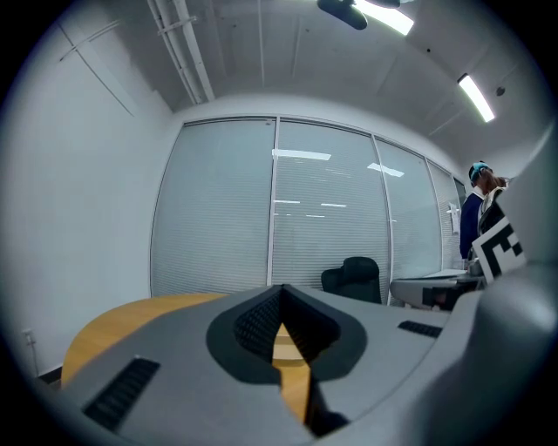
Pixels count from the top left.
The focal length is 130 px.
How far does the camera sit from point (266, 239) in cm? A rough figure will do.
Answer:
90
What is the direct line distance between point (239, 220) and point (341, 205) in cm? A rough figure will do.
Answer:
78
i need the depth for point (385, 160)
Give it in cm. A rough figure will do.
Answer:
107
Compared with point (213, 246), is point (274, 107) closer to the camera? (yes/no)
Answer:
No.
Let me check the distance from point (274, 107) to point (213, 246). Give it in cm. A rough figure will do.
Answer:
139
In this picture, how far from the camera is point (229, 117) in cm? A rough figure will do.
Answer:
100
